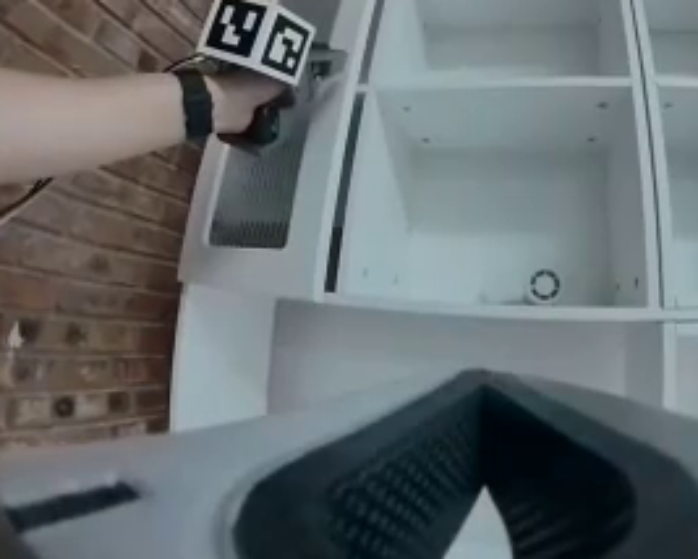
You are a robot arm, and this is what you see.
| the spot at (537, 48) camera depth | 669 millimeters |
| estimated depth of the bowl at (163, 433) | Bowl not visible |
